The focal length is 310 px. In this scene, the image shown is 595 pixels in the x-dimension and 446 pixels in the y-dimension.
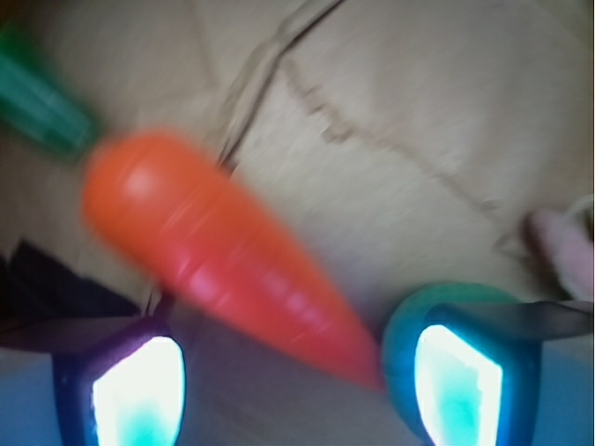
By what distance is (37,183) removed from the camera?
8.9 centimetres

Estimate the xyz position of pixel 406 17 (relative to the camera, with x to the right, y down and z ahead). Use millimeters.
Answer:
(35, -59, 81)

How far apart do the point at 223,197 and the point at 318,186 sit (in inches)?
1.26

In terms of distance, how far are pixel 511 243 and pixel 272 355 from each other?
7.7cm

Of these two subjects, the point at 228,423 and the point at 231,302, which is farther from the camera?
the point at 228,423

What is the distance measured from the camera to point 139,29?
85 mm

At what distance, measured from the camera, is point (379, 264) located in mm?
87

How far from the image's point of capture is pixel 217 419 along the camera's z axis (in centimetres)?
9.3

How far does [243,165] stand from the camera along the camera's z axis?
8.6 centimetres

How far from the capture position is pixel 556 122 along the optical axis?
3.18 inches

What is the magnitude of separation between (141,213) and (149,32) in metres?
0.06

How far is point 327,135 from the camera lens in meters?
0.09

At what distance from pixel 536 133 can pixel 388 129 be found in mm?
44

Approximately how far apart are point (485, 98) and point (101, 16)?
0.12 metres

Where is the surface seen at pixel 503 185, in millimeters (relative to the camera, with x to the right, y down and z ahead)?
(63, -12, 83)

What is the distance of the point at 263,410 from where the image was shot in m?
0.09

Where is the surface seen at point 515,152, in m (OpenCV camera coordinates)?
(0.066, -0.021, 0.082)

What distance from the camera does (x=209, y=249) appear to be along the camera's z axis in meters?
0.06

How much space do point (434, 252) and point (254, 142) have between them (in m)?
0.06

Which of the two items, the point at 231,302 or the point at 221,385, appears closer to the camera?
the point at 231,302
